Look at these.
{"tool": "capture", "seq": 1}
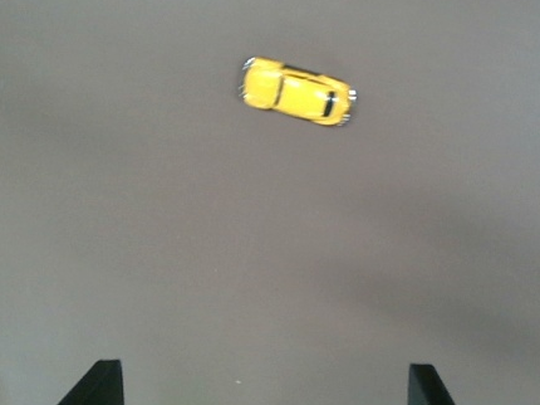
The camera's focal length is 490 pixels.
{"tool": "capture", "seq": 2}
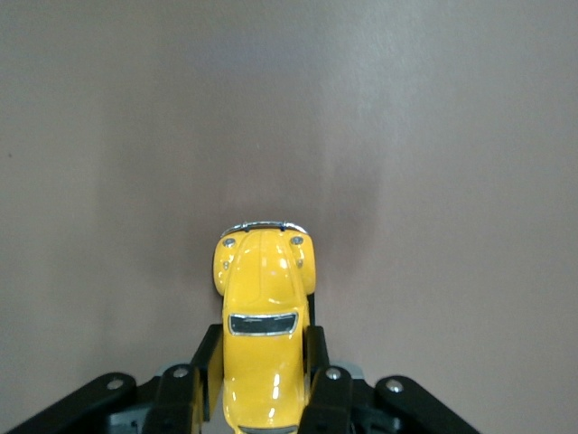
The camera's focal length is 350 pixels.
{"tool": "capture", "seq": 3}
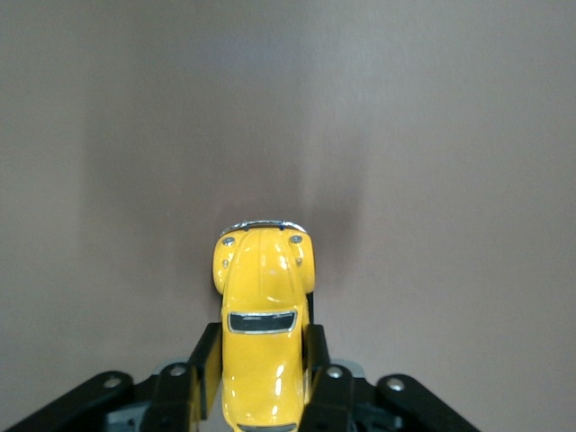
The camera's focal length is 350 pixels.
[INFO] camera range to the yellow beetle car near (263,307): 14.7 centimetres
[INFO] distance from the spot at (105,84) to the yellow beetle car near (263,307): 12.9 centimetres
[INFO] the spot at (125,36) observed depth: 16.4 centimetres
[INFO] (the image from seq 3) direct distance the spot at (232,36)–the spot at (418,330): 17.2 centimetres
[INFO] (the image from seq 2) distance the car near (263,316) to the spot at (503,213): 12.8 centimetres
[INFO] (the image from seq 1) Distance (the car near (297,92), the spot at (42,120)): 28.1 centimetres
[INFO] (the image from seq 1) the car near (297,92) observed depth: 46.1 centimetres
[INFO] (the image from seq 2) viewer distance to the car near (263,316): 14.7 centimetres
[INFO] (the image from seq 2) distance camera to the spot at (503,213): 17.3 centimetres
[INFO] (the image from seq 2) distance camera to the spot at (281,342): 14.5 centimetres
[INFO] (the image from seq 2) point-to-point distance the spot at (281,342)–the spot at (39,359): 13.3 centimetres
